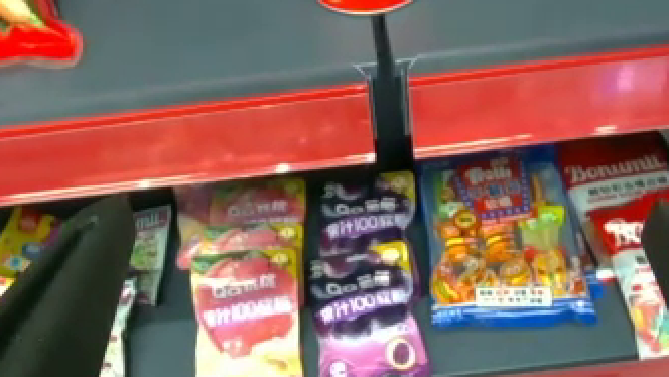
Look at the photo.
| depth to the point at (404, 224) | 73.3 cm |
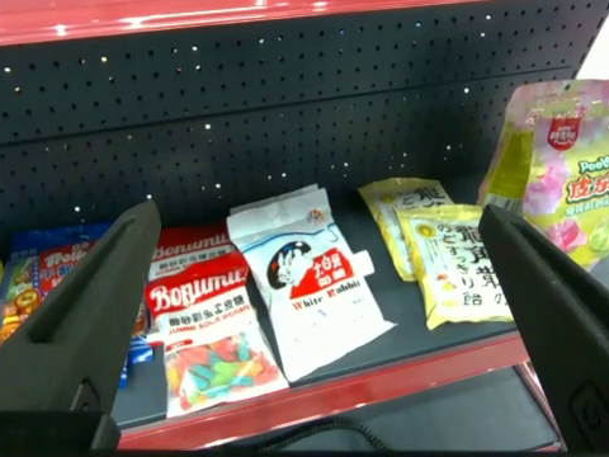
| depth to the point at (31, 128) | 47.0 cm |
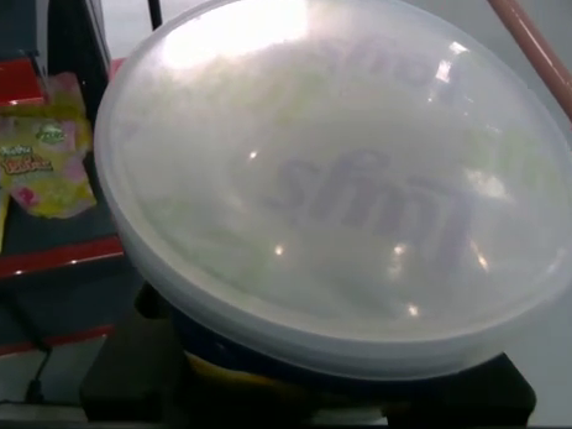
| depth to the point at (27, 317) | 97.3 cm |
